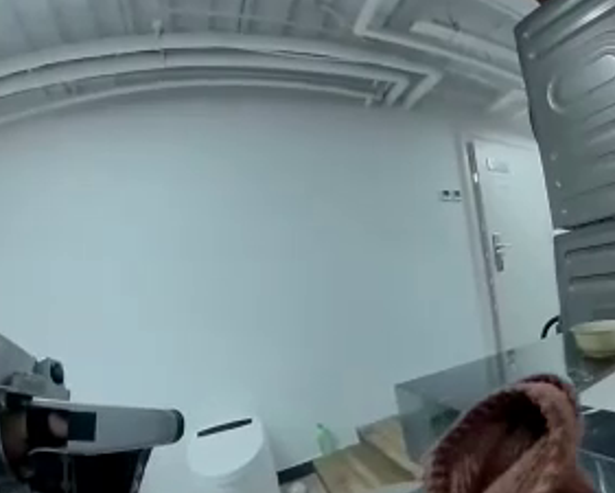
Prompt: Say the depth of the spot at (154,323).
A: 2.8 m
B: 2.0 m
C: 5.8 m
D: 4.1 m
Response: B

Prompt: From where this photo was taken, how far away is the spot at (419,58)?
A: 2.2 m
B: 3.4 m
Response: A

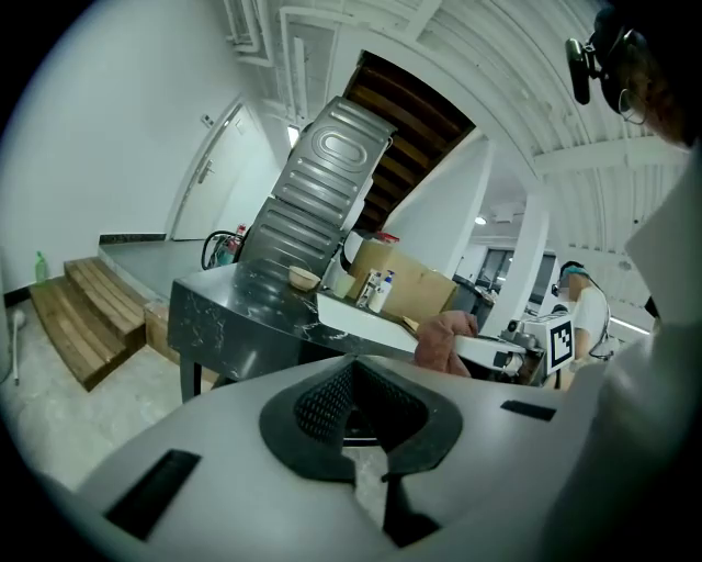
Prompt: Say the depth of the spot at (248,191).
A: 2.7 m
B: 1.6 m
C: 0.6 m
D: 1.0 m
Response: A

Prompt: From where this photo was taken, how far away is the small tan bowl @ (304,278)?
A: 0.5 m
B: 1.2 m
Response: A

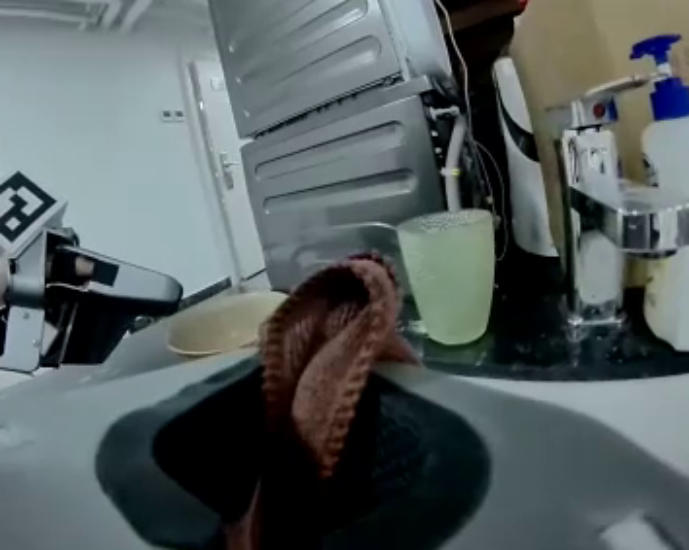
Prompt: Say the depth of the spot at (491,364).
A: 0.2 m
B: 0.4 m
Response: A

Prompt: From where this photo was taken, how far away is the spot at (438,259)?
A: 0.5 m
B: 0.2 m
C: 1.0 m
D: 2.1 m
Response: B

